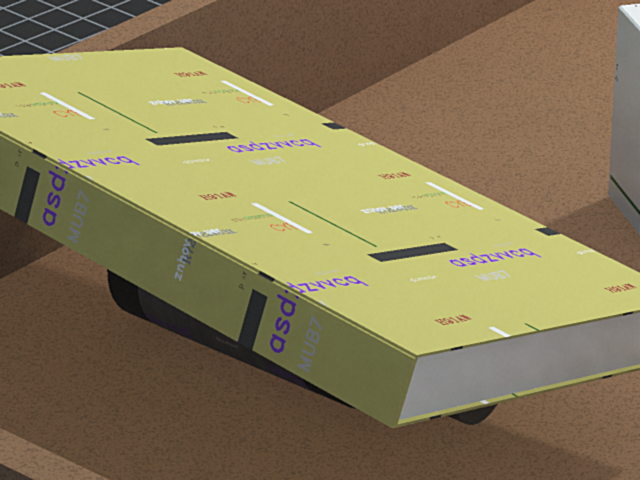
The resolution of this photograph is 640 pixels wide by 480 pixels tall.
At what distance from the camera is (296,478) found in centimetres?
94.7

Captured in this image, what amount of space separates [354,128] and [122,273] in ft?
1.005

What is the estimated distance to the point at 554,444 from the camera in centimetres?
96.6

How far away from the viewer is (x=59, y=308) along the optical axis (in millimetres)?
1048

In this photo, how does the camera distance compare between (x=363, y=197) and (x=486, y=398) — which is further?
(x=363, y=197)

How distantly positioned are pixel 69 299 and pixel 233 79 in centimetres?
10.1

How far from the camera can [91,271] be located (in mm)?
1073

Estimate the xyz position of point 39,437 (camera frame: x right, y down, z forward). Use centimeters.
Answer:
(-9.5, 6.7, 97.0)

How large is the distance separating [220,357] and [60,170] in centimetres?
13.8

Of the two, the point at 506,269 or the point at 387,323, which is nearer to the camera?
the point at 387,323

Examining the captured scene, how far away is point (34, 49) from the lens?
1.260 metres

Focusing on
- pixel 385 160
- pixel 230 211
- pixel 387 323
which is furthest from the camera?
pixel 385 160

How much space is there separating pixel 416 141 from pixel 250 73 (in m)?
0.076

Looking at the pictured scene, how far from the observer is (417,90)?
1216 mm

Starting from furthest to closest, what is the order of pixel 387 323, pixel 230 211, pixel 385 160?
pixel 385 160 > pixel 230 211 > pixel 387 323

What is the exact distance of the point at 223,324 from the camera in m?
0.869

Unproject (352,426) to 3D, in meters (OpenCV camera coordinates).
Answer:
(0.011, 0.064, 0.976)

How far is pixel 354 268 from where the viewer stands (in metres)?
0.886

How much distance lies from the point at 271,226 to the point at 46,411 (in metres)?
0.130

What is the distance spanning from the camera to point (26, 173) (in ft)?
2.994

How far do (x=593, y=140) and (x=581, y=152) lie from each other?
0.013 metres

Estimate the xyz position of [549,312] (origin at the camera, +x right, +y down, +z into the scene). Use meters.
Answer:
(0.072, 0.023, 0.898)

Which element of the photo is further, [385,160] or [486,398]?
[385,160]
